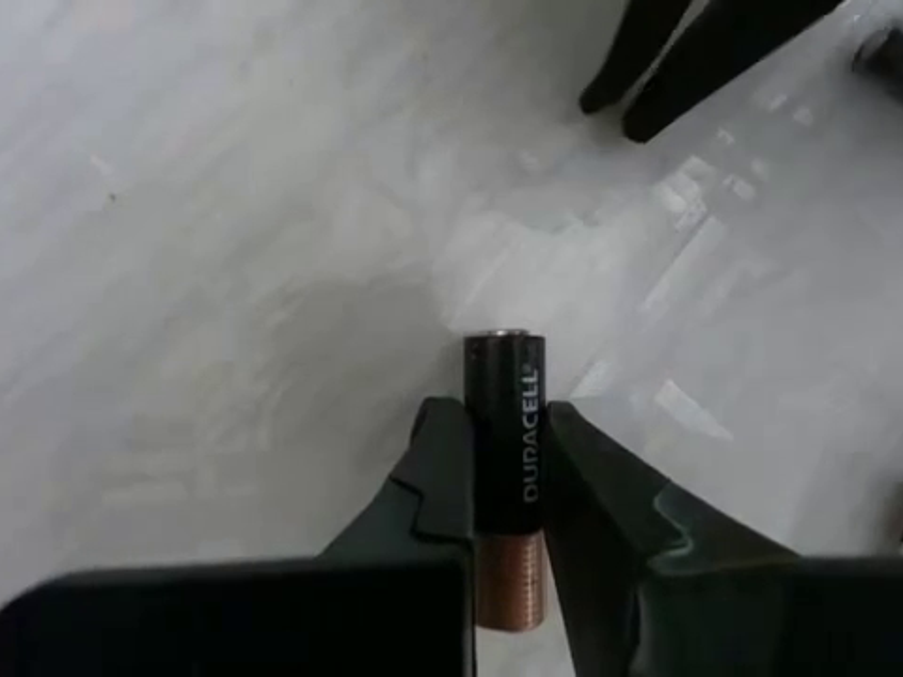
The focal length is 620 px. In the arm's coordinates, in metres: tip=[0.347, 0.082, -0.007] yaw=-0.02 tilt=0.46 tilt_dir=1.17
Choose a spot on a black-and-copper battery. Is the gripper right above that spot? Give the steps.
Black-and-copper battery: at (503, 354)
Going straight down, the gripper lands at: (521, 443)
Error right in the image ≈ -0.006 m
Error up in the image ≈ 0.015 m
Image right, in the arm's axes = (cos(yaw), sin(yaw)) = (cos(-0.02), sin(-0.02)) = (1.000, -0.020)
Image up, in the arm's axes = (-sin(yaw), cos(yaw)) = (0.020, 1.000)
Move = error right × image right + error up × image up = -0.006 × (1.000, -0.020) + 0.015 × (0.020, 1.000) = (-0.006, 0.015) m
Target = tip + move = (0.347, 0.082) + (-0.006, 0.015) = (0.341, 0.097) m
Distance to move = √((-0.006)² + 0.015²) = 0.016 m
Lined up (within 0.02 m)? 0.016 < 0.02, so yes
